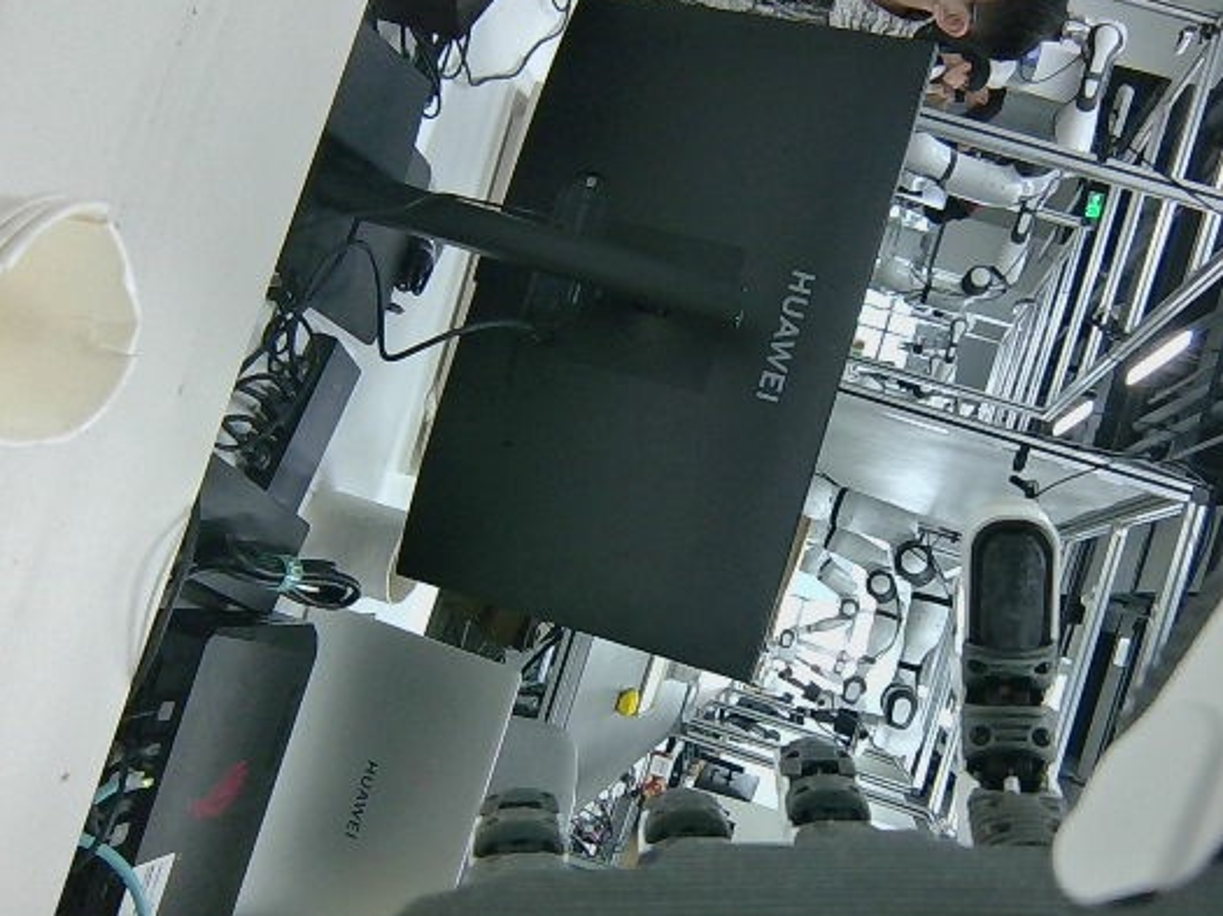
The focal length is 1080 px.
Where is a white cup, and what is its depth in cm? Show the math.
Pixel: (54, 315)
Endpoints: (67, 201), (67, 437)
Size in pixels = 437 − 201 = 236 px
Physical size ≈ 8.2 cm
Depth = focal length × physical size / size in pixels = 1080 × 8.2 / 236 = 37.5 cm
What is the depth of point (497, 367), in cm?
89.0
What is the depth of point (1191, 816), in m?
0.089
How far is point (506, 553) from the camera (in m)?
0.877
